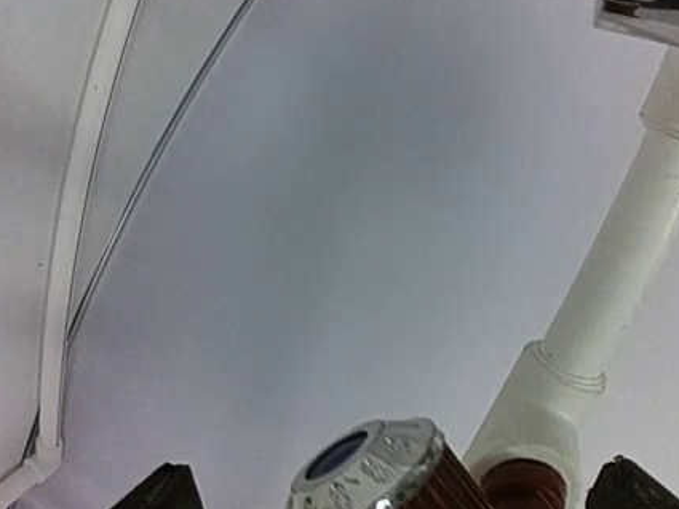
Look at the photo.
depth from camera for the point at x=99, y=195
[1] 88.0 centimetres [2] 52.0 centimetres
[2]
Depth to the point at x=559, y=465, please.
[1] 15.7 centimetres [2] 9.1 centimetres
[1]
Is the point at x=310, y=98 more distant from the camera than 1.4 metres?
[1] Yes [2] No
[2]
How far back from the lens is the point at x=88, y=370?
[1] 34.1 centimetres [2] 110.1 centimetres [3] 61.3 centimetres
[3]
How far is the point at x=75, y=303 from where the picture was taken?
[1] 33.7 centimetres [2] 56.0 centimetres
[2]
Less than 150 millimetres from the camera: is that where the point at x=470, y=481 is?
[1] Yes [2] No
[1]
